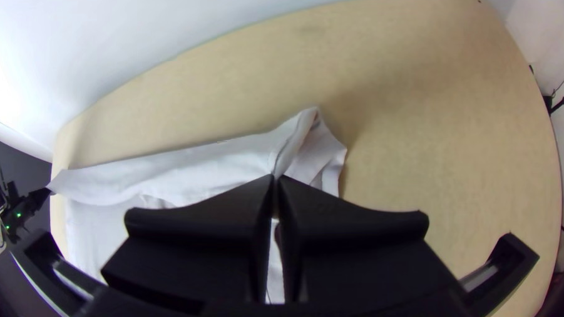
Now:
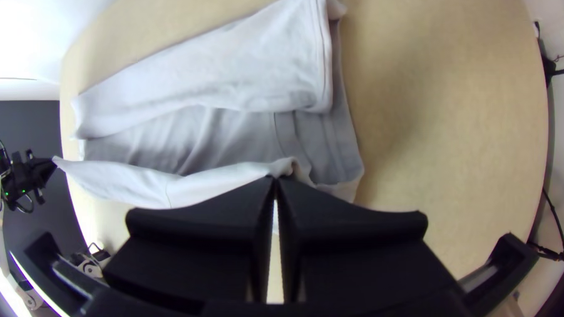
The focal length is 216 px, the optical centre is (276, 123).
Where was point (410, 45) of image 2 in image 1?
[419, 196]
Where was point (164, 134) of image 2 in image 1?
hidden
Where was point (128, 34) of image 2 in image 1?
[113, 144]
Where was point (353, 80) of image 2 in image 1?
hidden
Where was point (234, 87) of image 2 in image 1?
hidden
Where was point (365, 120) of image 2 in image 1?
hidden
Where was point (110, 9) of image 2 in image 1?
[100, 105]
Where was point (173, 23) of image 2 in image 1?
[155, 152]
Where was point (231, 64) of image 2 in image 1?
hidden
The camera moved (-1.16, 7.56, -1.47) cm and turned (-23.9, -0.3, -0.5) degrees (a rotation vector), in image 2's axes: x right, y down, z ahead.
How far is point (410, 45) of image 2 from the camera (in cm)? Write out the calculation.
In image 1: (419, 196)
Lens distortion: too large to triangulate
Depth ≈ 17.3 cm
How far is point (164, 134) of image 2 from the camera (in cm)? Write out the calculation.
In image 1: hidden, so can't triangulate
Depth ≈ 25.2 cm
